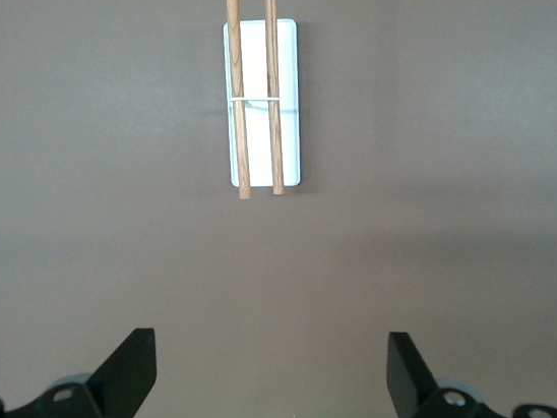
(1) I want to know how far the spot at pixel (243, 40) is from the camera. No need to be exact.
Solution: The spot at pixel (243, 40) sits about 57 centimetres away.
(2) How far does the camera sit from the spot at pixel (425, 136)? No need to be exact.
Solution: 58 centimetres from the camera.
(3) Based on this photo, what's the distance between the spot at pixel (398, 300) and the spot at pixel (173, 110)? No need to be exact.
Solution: 46 centimetres or so.
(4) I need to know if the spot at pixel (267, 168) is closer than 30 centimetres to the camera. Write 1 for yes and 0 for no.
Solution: 0
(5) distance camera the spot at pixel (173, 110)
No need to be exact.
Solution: Close to 61 centimetres.
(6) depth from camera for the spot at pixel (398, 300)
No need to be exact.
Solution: Depth: 62 centimetres.
